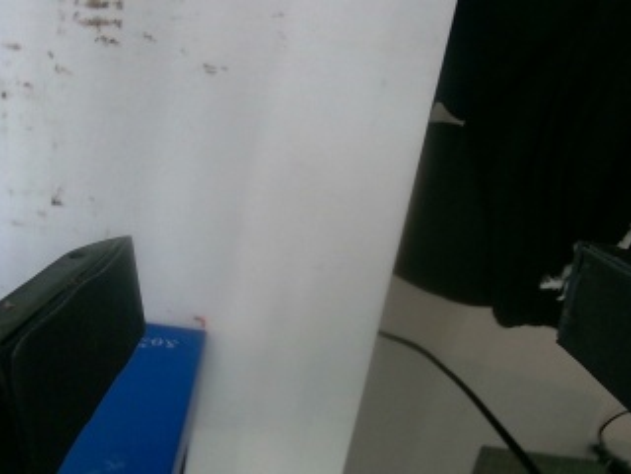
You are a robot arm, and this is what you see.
Q1. camera to the spot at (430, 182) distance pls
A1. Approximately 47.2 cm.

Q2. What's the z-distance of the spot at (511, 344) from the camera?
A2. Approximately 121.5 cm.

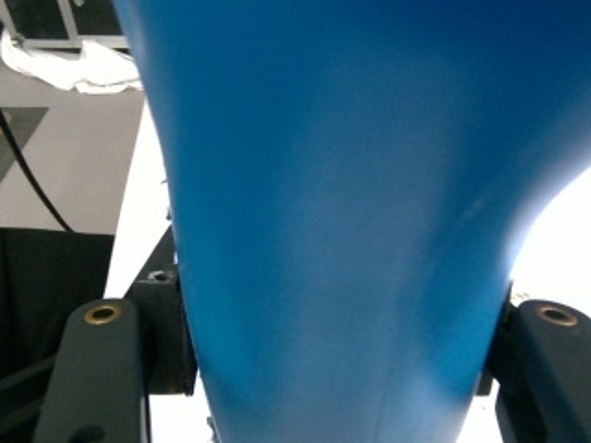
Q3. camera to the spot at (4, 370) distance pls
A3. Approximately 29.4 cm.

Q4. What's the z-distance of the spot at (65, 30) from the camera?
A4. Approximately 170.9 cm.

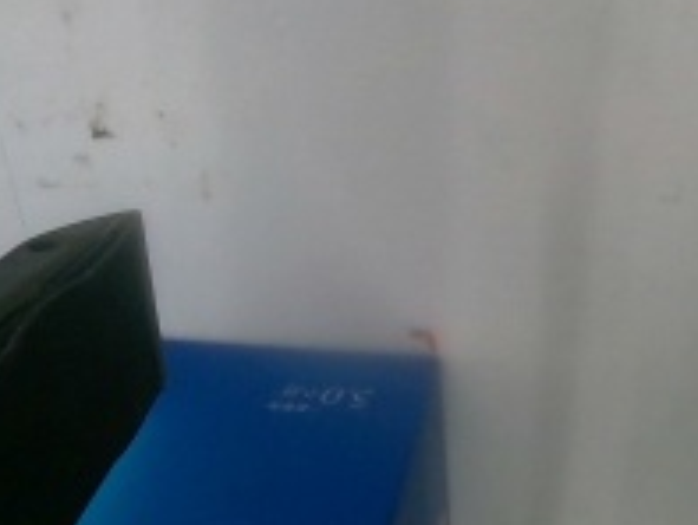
Q5. camera to the spot at (331, 133) distance pls
A5. Approximately 25.9 cm.

Q6. What's the z-distance of the spot at (232, 111) from the camera?
A6. Approximately 26.5 cm.

